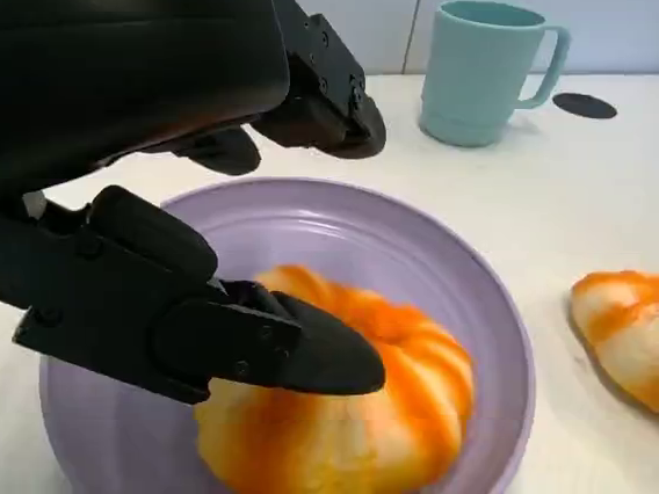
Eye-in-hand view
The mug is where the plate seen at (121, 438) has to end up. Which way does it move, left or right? Right.
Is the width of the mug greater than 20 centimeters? No.
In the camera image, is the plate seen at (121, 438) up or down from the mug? Down.
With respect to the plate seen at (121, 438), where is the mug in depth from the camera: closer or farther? Farther.
